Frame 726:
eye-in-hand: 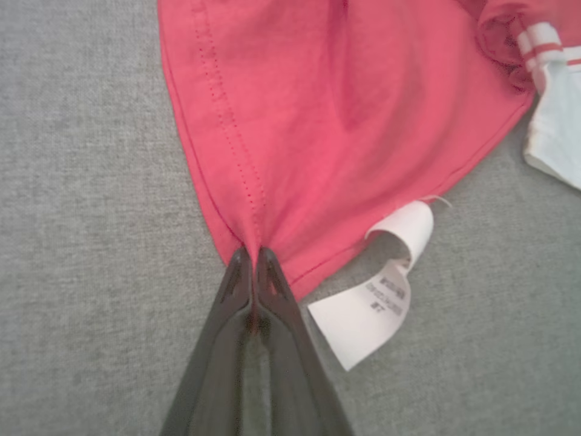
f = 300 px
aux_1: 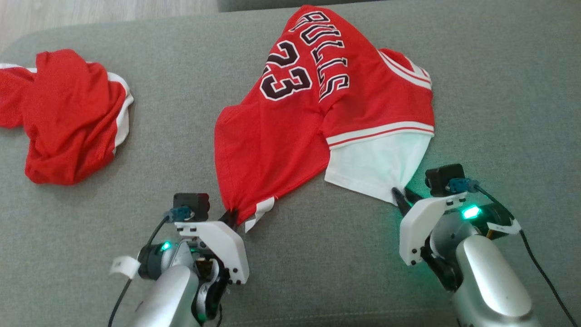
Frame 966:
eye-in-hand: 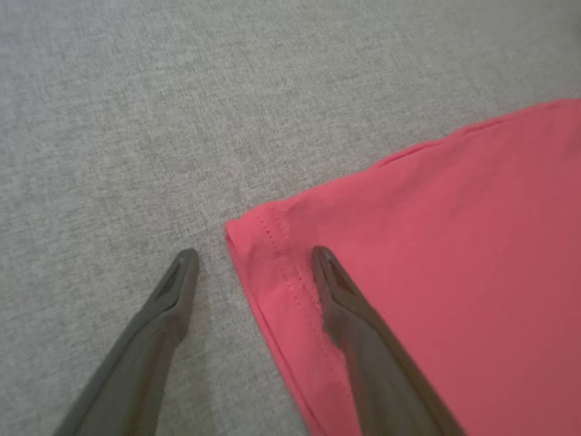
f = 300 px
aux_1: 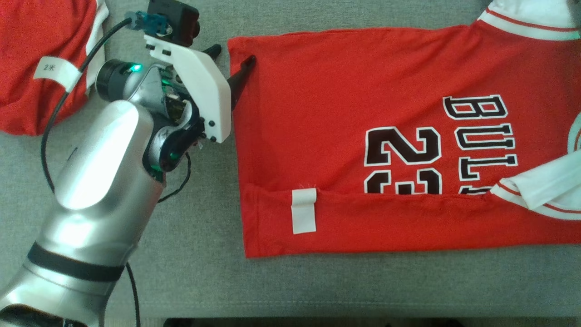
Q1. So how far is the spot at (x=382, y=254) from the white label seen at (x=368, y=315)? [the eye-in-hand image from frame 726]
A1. Looks like 2.4cm.

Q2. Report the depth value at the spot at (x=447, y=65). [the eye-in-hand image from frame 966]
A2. 15.7cm.

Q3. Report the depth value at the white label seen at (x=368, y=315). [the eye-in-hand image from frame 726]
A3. The camera is 10.4cm from the white label seen at (x=368, y=315).

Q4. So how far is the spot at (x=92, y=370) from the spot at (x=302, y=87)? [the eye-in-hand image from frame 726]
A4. I'd say 12.1cm.

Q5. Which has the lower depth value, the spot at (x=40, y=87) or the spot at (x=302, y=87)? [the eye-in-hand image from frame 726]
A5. The nearer one is the spot at (x=40, y=87).

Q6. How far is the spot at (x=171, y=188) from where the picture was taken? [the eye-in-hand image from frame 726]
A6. Somewhere near 9.4cm.

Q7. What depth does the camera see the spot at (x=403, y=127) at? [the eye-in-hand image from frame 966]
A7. It's roughly 13.6cm from the lens.

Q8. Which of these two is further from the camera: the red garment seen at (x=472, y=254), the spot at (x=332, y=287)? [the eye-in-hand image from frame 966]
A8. The red garment seen at (x=472, y=254), I'd say.

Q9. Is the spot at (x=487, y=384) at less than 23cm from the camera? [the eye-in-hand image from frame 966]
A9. yep

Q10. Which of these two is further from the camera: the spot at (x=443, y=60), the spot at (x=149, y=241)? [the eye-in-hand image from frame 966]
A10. The spot at (x=443, y=60) lies farther out.

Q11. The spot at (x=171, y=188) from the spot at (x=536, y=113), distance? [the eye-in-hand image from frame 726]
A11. roughly 16.9cm

